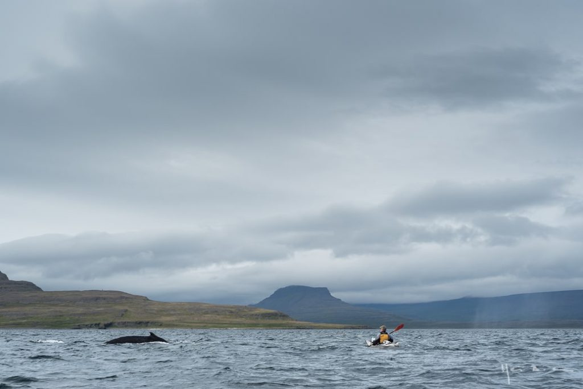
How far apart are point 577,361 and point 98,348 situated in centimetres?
5660

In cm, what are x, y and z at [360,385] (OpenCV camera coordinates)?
(406, 1120, 3328)

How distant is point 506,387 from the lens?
31719mm

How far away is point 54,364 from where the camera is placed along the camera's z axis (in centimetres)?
4847

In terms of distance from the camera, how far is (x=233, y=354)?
6266 cm

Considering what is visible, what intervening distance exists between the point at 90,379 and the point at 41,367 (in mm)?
11856

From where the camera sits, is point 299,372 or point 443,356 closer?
point 299,372

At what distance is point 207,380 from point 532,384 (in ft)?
64.5

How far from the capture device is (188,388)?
1272 inches

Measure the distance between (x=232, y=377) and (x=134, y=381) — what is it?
6.38 m

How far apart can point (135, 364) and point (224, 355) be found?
1497cm

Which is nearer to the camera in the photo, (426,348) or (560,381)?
(560,381)

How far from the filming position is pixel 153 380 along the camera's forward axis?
36.5 meters

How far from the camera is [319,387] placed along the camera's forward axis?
104 feet

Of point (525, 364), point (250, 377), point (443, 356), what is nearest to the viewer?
point (250, 377)

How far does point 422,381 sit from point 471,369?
8080mm

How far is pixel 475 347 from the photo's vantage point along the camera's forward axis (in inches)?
3100

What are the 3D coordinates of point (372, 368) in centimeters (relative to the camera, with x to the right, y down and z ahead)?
(622, 1338, 4353)

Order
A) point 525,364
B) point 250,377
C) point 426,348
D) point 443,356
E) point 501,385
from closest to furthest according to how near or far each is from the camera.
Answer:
1. point 501,385
2. point 250,377
3. point 525,364
4. point 443,356
5. point 426,348

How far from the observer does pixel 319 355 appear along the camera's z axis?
60281mm

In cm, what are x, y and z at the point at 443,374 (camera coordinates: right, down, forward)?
(1035, 1229, 3872)

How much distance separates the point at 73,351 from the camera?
69812mm

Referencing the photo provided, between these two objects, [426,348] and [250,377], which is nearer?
[250,377]
